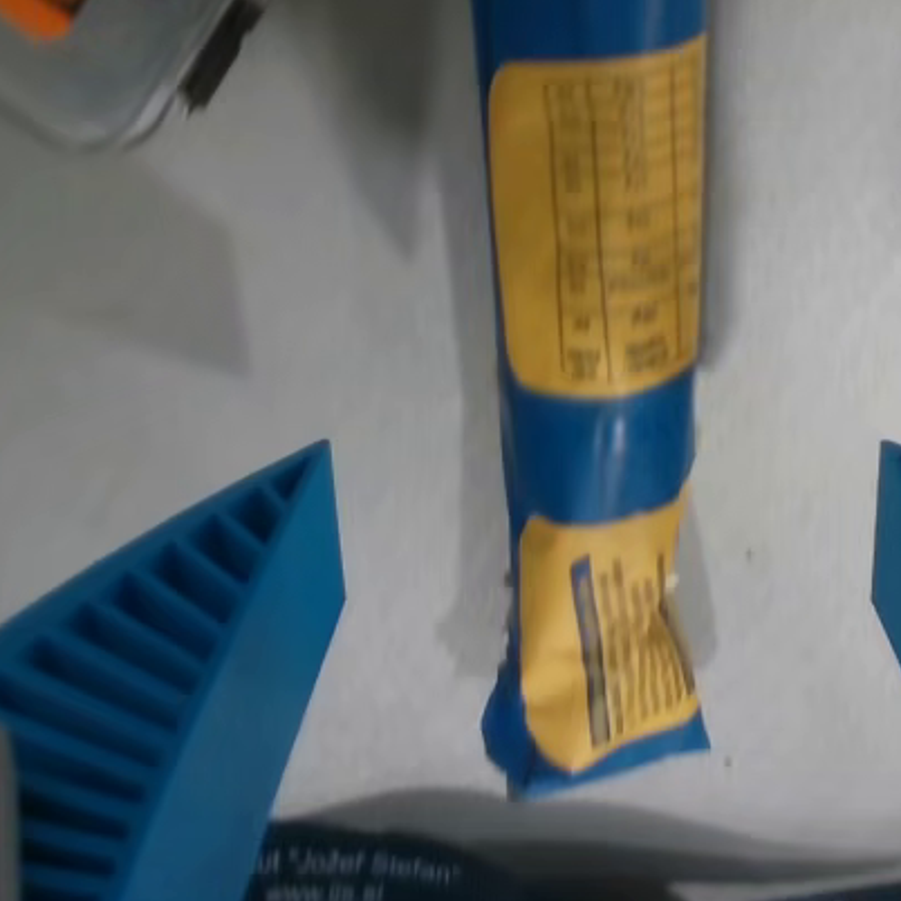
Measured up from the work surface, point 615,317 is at 1.4 inches.
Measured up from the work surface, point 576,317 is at 1.4 inches.
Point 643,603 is 1.2 inches above the work surface.
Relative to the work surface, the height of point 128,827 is 5.7 inches.
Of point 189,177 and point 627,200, point 189,177 is lower.
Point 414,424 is 0.0 inches above the work surface.
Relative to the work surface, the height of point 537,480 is 1.2 inches.
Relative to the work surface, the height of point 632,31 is 1.5 inches.
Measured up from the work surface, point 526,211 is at 1.3 inches.
